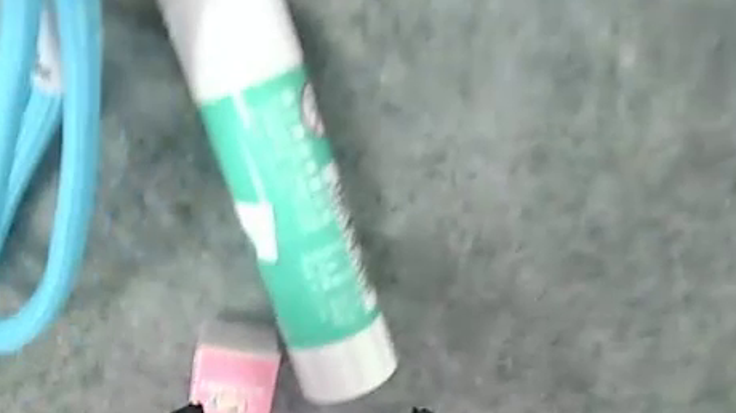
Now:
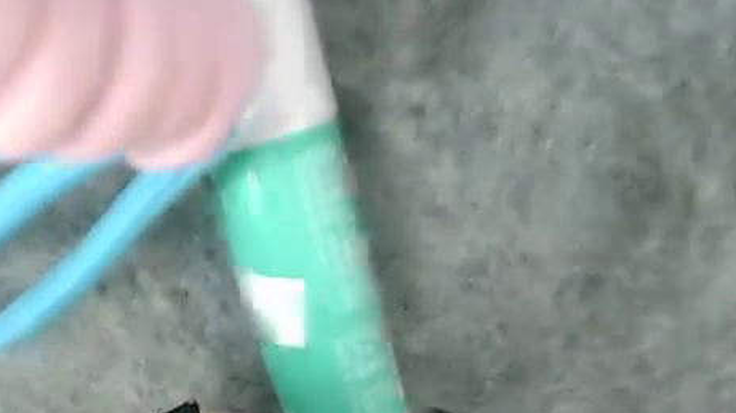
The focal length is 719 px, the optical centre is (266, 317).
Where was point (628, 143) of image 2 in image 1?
[550, 27]
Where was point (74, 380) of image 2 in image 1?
[102, 296]
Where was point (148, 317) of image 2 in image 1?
[158, 233]
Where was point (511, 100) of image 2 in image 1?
[441, 2]
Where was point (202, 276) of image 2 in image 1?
[199, 190]
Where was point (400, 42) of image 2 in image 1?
out of view
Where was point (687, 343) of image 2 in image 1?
[632, 203]
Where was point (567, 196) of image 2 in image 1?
[503, 81]
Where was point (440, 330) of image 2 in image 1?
[410, 216]
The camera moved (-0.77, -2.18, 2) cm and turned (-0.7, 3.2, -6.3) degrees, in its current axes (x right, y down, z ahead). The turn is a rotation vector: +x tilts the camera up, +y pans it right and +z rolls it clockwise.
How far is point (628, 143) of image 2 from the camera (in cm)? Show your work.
Match in image 1: (550, 27)
Lens distortion: small
Corrected for the turn = (550, 27) rotated by (0.7, -3.2, 6.3) degrees = (536, 53)
Shift in x = 536 - 628 = -92 px
Pixels from centre = 536 - 266 = 270 px
Depth = (focal length * move right - pixels from centre * move ahead) / shift = (719 * (-0.77) - 270 * 2) / (-92) = (-553.63 - 540) / (-92) = -1093.63 / (-92) = 11.9 cm
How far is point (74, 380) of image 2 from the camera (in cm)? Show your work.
Match in image 1: (102, 296)
Lens distortion: small
Corrected for the turn = (102, 296) rotated by (0.7, -3.2, 6.3) degrees = (63, 266)
Shift in y = 266 - 380 = -114 px
Pixels from centre = 266 - 317 = -51 px
Depth = (focal length * move down - pixels from centre * move ahead) / shift = (719 * (-2.18) - (-51) * 2) / (-114) = (-1567.42 - (-102)) / (-114) = -1465.42 / (-114) = 12.9 cm
